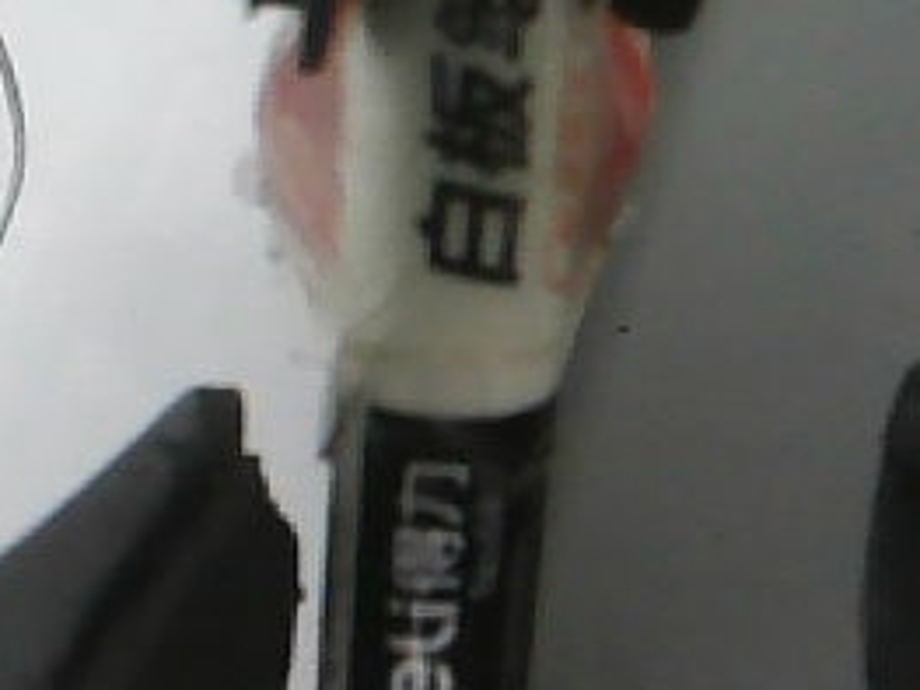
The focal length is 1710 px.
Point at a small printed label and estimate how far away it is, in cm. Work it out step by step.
Pixel: (449, 513)
Edges: (351, 602), (532, 617)
Size in pixels = √((532 − 351)² + (617 − 602)²) = 182 px
Actual size ≈ 1.1 cm
Depth = focal length × actual size / size in pixels = 1710 × 1.1 / 182 = 10.3 cm
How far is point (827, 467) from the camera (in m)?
1.091
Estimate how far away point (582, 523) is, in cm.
110.8
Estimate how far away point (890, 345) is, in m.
1.119
